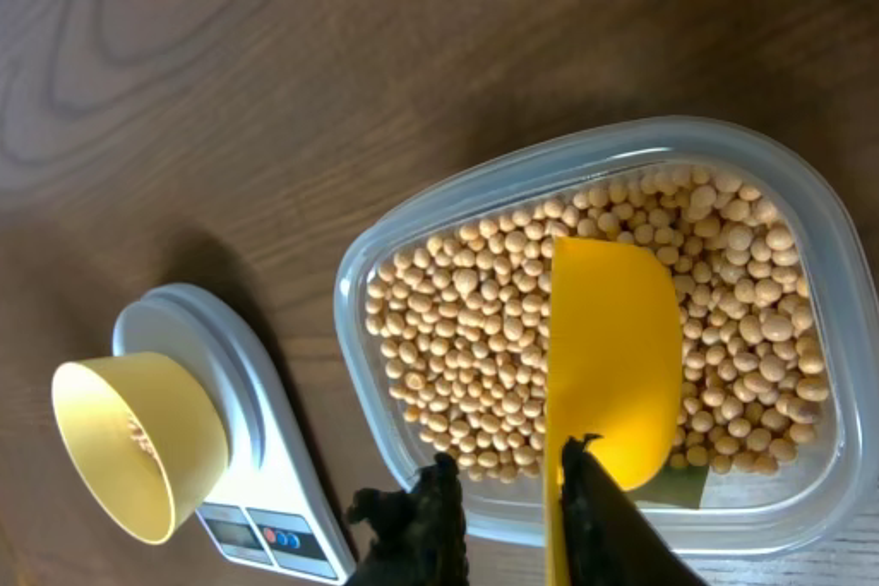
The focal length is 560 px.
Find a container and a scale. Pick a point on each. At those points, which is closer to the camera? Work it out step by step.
Container: at (765, 514), depth ≈ 14.7 cm
Scale: at (266, 516), depth ≈ 37.8 cm
Compare the depths: 14.7 < 37.8
Answer: container
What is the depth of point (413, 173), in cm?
25.4
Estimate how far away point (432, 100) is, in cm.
23.8
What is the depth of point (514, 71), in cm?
21.5
